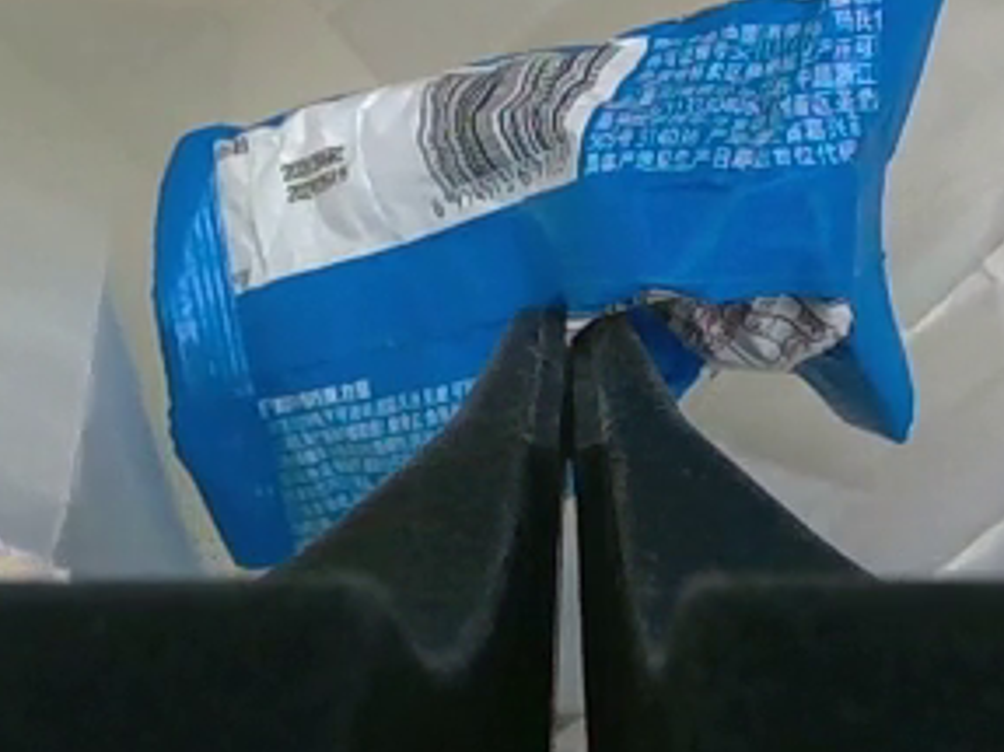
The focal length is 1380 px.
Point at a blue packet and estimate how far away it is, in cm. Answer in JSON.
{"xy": [488, 218], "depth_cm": 14.8}
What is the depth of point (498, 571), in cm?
7.8
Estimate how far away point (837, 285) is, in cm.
13.7
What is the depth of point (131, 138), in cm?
35.7
